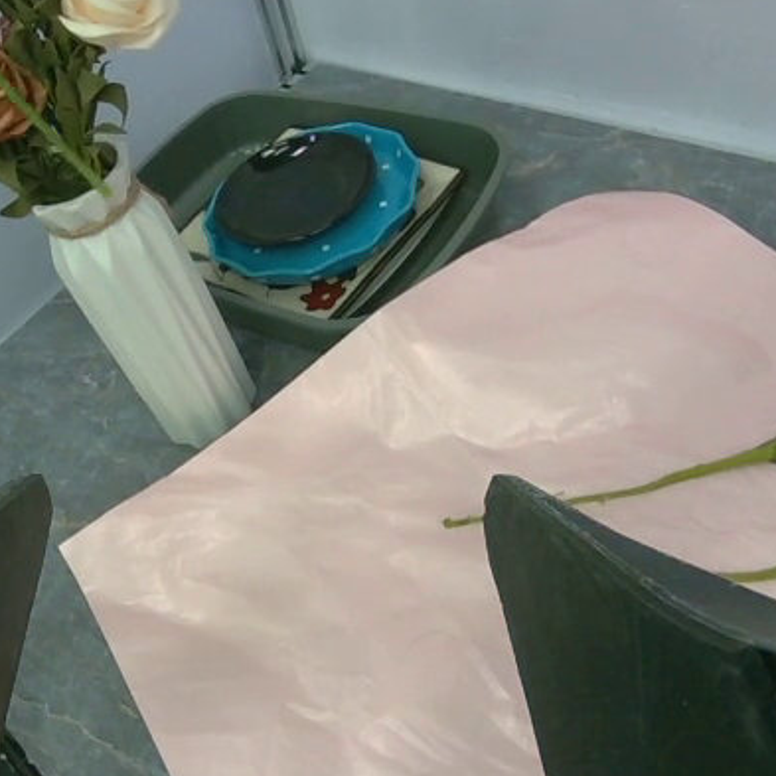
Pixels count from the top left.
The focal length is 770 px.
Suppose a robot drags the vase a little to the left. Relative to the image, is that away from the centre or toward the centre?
away from the centre
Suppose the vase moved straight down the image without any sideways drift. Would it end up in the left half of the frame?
yes
